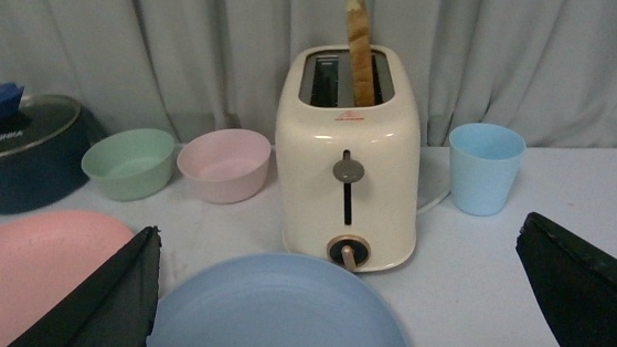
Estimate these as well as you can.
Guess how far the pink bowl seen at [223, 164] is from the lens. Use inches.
23.8

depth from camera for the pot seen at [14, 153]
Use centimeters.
50.7

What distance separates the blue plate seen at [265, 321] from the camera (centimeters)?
38.4

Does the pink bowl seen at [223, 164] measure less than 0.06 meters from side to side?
no

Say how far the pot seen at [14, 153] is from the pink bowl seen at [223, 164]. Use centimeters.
25.0

